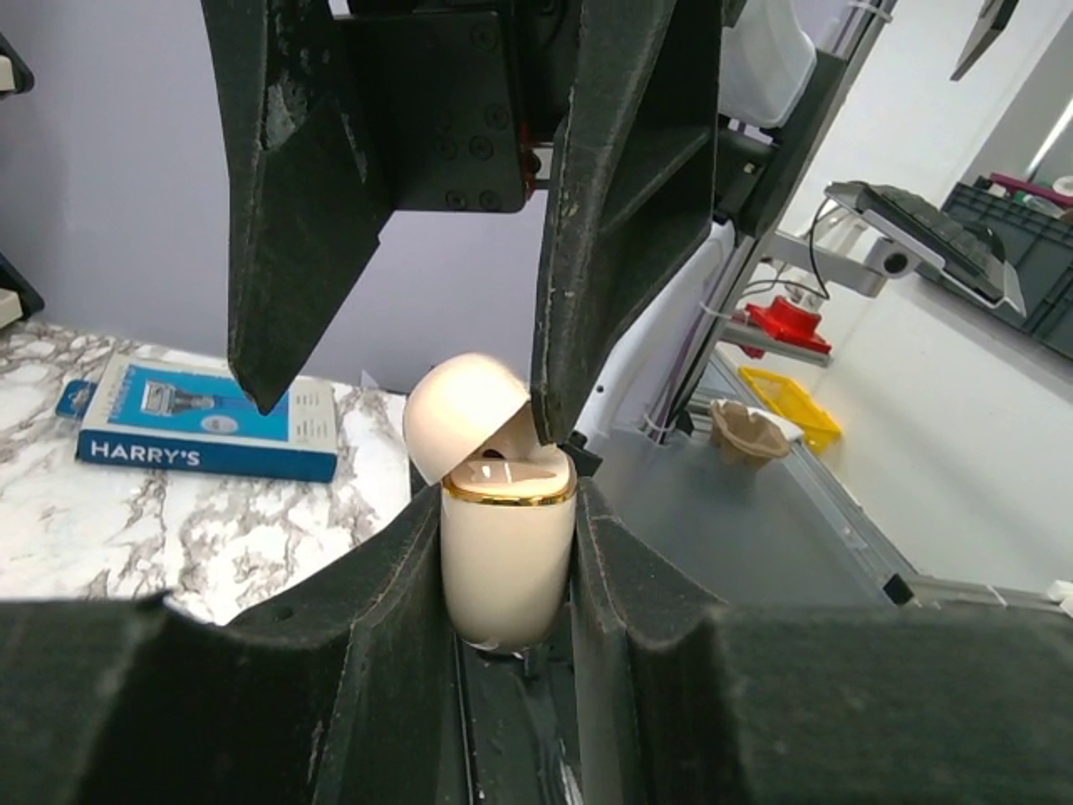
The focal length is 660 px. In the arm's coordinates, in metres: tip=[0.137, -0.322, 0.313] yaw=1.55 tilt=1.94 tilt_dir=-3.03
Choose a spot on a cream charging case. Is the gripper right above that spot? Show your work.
Cream charging case: at (508, 493)
Spot straight below the gripper: (512, 493)
Gap right in the picture ≈ -0.005 m
Gap up in the picture ≈ -0.029 m
Picture right, in the arm's axes = (cos(yaw), sin(yaw)) = (cos(1.55), sin(1.55)) = (0.021, 1.000)
Picture up, in the arm's axes = (-sin(yaw), cos(yaw)) = (-1.000, 0.021)
Move = gap right × picture right + gap up × picture up = -0.005 × (0.021, 1.000) + (-0.029) × (-1.000, 0.021) = (0.029, -0.006) m
New position = tip + move = (0.137, -0.322) + (0.029, -0.006) = (0.166, -0.328) m
Length of the move = √(0.029² + (-0.006)²) = 0.030 m
Lined up (within 0.02 m)? 0.030 ≥ 0.02, so no
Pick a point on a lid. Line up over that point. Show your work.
Lid: at (471, 394)
Spot straight below the gripper: (512, 493)
Gap right in the picture ≈ -0.017 m
Gap up in the picture ≈ -0.016 m (as if seen from straight overhead; perspective puts the point's pixel above the landing spot)
Picture right, in the arm's axes = (cos(yaw), sin(yaw)) = (cos(1.55), sin(1.55)) = (0.021, 1.000)
Picture up, in the arm's axes = (-sin(yaw), cos(yaw)) = (-1.000, 0.021)
Move = gap right × picture right + gap up × picture up = -0.017 × (0.021, 1.000) + (-0.016) × (-1.000, 0.021) = (0.016, -0.017) m
New position = tip + move = (0.137, -0.322) + (0.016, -0.017) = (0.153, -0.339) m
Length of the move = √(0.016² + (-0.017)²) = 0.023 m
Already lined up (within 0.02 m)? 0.023 ≥ 0.02, so no
